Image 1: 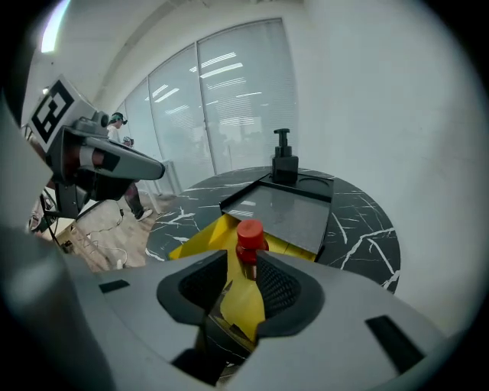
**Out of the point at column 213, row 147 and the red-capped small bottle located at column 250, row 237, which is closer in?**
the red-capped small bottle located at column 250, row 237

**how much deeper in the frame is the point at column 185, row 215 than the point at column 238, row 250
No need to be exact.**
approx. 9 inches

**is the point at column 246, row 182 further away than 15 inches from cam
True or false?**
true

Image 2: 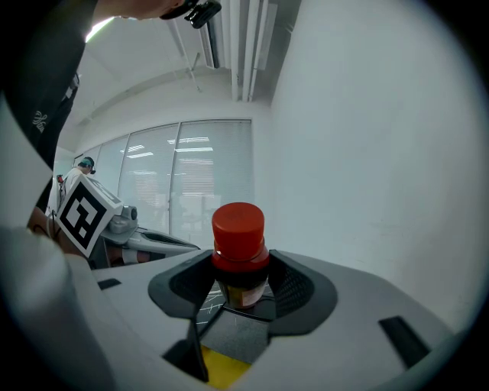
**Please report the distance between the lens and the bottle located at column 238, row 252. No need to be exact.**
approx. 3 inches

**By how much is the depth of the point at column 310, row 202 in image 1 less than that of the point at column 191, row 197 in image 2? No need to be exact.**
45 inches

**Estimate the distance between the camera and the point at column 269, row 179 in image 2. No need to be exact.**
approx. 54 inches

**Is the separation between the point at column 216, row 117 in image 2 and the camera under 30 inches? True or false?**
false

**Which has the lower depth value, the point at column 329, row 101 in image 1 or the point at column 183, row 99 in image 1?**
the point at column 329, row 101 in image 1

